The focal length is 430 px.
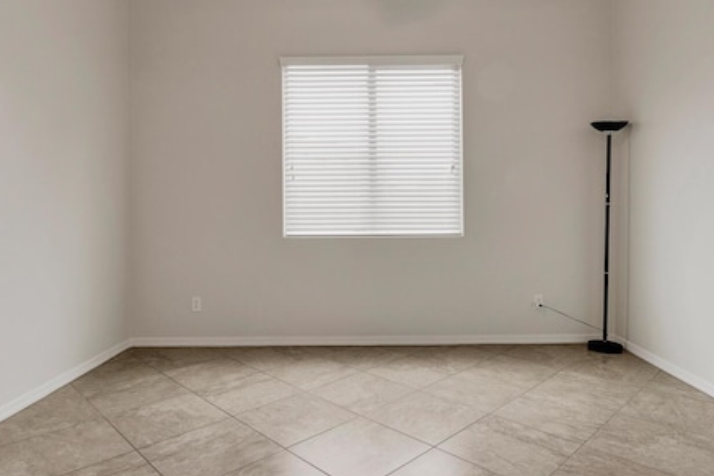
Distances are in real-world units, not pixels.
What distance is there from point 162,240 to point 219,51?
1647mm

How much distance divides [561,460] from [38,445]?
252 centimetres

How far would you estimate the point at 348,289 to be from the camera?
3669 millimetres

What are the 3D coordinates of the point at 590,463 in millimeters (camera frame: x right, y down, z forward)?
(1057, 1011, 1956)

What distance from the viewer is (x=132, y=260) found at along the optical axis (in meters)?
3.72

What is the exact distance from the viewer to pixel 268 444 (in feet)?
7.21

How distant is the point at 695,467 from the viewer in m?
1.92

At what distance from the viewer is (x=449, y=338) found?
3.66 meters

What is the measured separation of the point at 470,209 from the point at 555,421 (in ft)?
5.70

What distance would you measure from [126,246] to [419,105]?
2714 millimetres

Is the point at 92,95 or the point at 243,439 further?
the point at 92,95

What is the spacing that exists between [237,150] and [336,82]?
3.31 feet

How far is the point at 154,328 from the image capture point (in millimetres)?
3742

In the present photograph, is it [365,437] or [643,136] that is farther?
[643,136]

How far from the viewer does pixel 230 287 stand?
12.1 feet

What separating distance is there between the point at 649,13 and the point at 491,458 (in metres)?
3.23

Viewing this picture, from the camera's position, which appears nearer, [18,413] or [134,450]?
[134,450]

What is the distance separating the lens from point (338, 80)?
141 inches

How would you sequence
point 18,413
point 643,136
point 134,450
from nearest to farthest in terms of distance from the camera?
1. point 134,450
2. point 18,413
3. point 643,136

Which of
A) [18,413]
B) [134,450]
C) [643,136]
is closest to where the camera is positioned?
[134,450]

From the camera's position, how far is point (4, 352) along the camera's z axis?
2540 mm

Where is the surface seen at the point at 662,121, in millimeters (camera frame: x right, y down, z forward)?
(2179, -835, 2960)

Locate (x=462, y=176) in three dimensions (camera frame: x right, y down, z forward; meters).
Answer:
(0.88, -0.52, 3.56)
